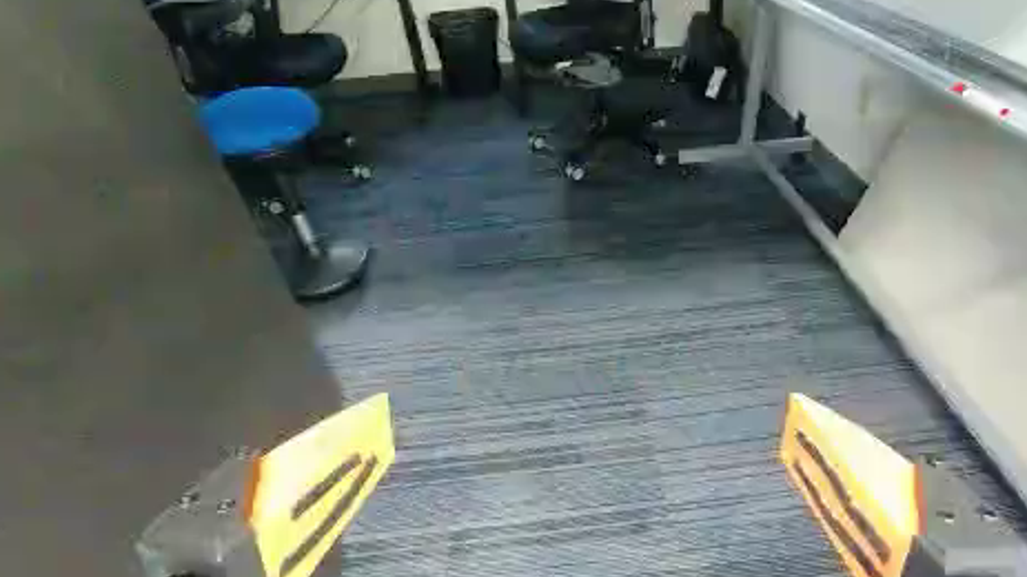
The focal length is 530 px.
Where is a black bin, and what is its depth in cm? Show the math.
Pixel: (462, 34)
Edges: (441, 56), (496, 50)
Span in the image = √((496 − 441)² + (56 − 50)²) = 55 px
Physical span ≈ 29.7 cm
Depth = focal length × physical span ÷ span in the image = 530 × 29.7 ÷ 55 = 286.2 cm
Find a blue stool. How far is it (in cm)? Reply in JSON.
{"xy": [260, 129], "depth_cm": 131.1}
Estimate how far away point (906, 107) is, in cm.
151.0
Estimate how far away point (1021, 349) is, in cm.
101.3
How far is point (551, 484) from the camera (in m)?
1.11
